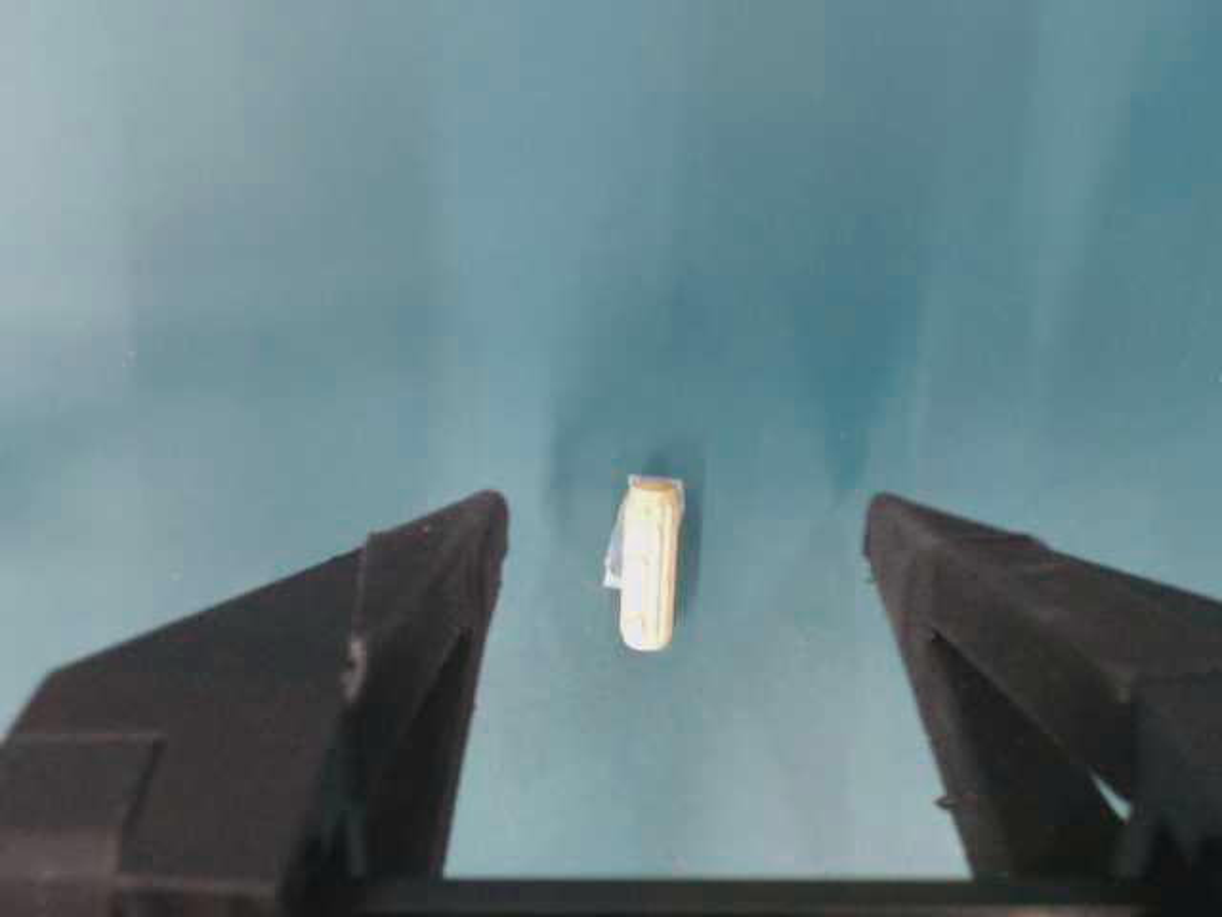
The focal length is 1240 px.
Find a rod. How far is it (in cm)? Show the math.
Location: (650, 562)
Endpoints: (636, 649), (648, 476)
Size in the image = sqrt((648 - 636)^2 + (649 - 476)^2) = 173 px
Real size ≈ 2.2 cm
Depth = focal length * real size / size in the image = 1240 * 2.2 / 173 = 15.8 cm
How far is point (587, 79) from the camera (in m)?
0.146
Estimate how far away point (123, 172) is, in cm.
14.8
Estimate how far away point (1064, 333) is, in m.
0.153
